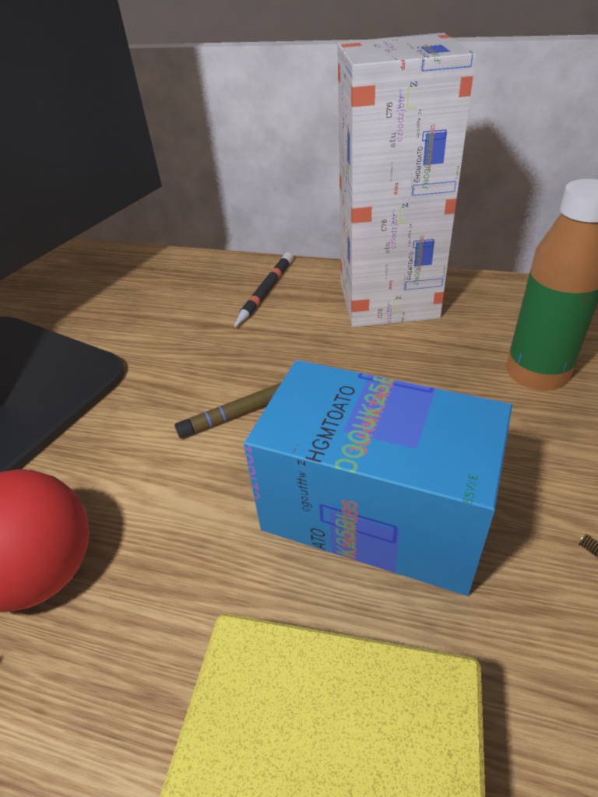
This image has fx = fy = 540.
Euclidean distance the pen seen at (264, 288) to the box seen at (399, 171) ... 169 millimeters.
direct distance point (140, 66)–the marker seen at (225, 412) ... 463 millimeters.
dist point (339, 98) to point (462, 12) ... 3470 millimeters.
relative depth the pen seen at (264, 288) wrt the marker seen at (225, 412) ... 118 millimeters.
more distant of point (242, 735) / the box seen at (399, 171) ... The box seen at (399, 171).
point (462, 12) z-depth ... 3089 millimeters.
